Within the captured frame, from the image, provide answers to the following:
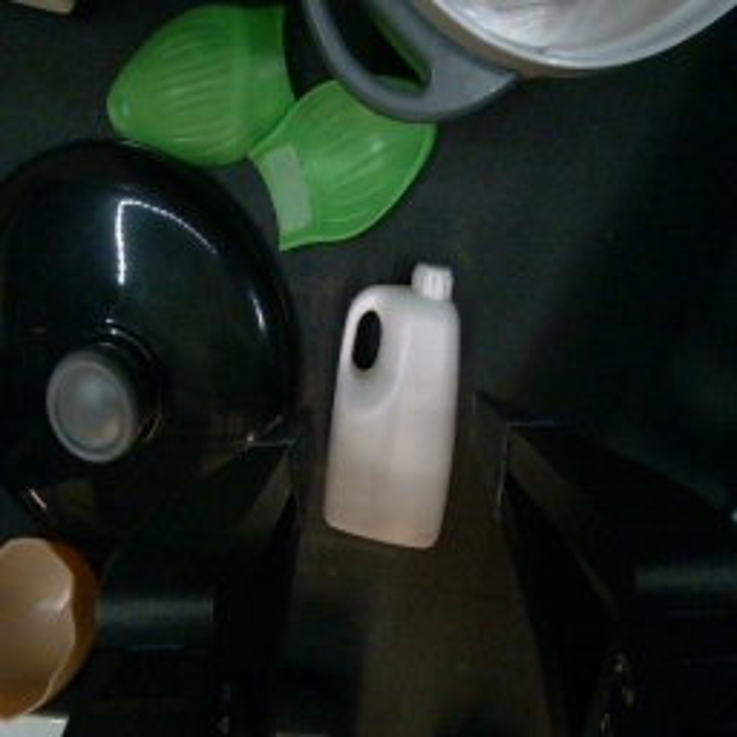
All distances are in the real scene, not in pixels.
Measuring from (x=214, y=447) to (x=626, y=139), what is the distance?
0.159 metres

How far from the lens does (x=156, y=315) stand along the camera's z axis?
0.470 feet

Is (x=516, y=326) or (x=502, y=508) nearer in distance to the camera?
(x=502, y=508)

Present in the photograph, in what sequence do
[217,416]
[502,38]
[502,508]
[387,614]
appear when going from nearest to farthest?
[502,38], [502,508], [217,416], [387,614]

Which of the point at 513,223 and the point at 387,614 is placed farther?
the point at 387,614

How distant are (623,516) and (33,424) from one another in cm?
17.2

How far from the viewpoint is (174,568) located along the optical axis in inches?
2.84

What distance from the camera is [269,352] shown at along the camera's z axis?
152 millimetres

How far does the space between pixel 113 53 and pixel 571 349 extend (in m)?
0.170

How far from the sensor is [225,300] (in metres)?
0.146

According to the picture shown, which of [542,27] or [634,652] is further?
[542,27]

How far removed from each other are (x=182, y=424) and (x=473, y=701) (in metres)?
0.152

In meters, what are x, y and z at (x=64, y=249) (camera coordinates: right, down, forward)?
(-0.094, -0.027, 0.137)

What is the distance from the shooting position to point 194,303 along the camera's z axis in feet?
0.473

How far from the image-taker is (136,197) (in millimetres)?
137

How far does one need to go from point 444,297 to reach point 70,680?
167 millimetres

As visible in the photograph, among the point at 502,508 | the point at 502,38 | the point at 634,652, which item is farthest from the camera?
the point at 502,508

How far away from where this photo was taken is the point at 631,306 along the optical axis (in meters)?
0.161

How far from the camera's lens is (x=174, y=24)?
0.441 ft

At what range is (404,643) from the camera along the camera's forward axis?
0.191 metres

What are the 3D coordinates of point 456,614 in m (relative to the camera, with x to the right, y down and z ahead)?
(0.036, 0.078, 0.189)

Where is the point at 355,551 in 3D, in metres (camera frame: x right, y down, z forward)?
(-0.006, 0.056, 0.182)

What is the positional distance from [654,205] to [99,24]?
0.609 ft
